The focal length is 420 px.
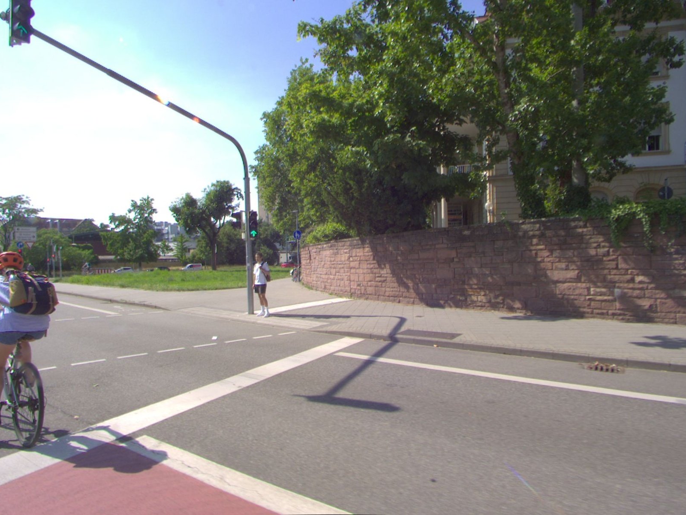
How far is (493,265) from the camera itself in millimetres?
11663

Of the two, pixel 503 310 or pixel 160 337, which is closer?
pixel 160 337

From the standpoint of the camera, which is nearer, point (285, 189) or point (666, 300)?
point (666, 300)

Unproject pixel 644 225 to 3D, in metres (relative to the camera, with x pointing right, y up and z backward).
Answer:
(6.53, 0.67, -9.32)

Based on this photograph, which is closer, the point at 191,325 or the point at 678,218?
the point at 678,218

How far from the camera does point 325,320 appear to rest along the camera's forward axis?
11510 millimetres

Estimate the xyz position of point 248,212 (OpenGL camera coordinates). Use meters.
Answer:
(-3.02, 1.37, -13.29)

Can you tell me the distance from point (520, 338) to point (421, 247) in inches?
226

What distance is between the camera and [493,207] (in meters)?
27.3

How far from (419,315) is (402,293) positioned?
2.76 meters

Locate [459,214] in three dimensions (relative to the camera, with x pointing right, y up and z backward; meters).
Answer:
(10.25, 3.58, -37.40)

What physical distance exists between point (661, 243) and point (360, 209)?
788cm

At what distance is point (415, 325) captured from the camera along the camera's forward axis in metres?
10.0

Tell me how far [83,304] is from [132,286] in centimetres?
846

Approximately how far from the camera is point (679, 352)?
6892mm

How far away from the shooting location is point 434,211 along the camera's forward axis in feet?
125

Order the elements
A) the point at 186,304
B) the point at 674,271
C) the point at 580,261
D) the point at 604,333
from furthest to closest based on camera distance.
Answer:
the point at 186,304
the point at 580,261
the point at 674,271
the point at 604,333

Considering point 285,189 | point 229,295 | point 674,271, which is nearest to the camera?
point 674,271

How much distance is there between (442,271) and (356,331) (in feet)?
15.2

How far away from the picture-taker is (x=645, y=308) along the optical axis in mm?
9327

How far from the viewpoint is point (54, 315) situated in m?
3.68

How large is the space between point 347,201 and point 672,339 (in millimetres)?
9194

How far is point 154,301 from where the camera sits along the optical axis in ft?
56.8
